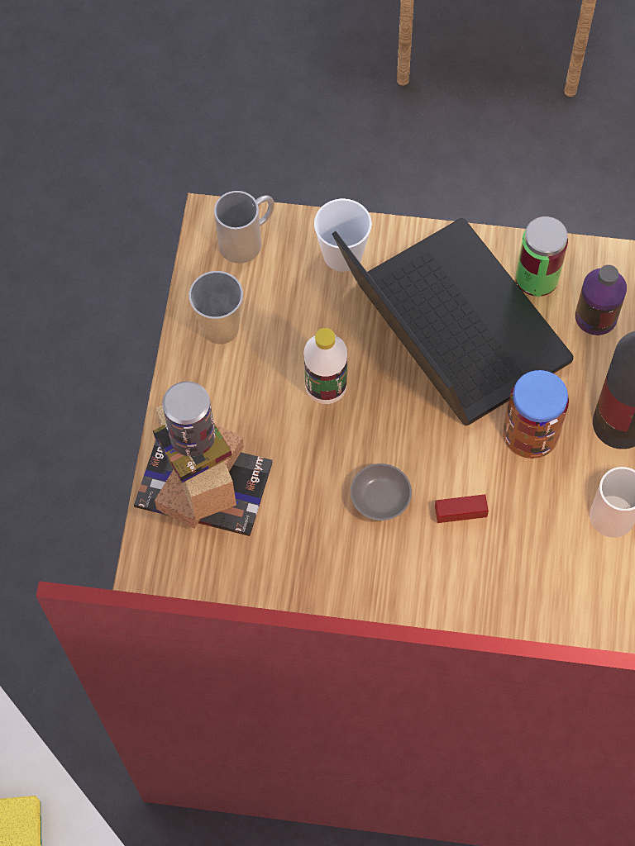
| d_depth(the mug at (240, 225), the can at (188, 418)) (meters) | 0.45 |
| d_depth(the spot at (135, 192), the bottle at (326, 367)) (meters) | 1.19 |
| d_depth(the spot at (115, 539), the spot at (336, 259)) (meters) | 0.70 |
